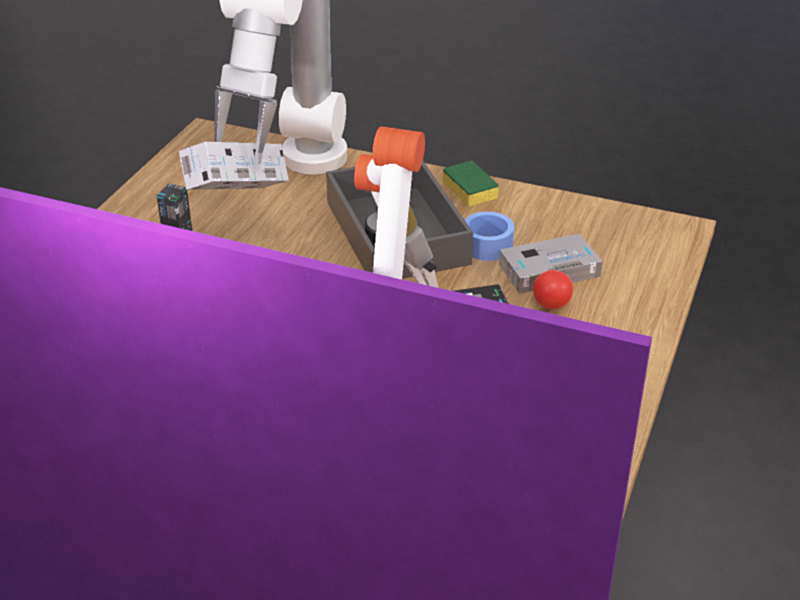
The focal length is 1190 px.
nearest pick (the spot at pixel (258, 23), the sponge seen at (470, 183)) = The spot at pixel (258, 23).
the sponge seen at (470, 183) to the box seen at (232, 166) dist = 0.58 m.
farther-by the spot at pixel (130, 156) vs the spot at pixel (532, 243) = 1.83 m.
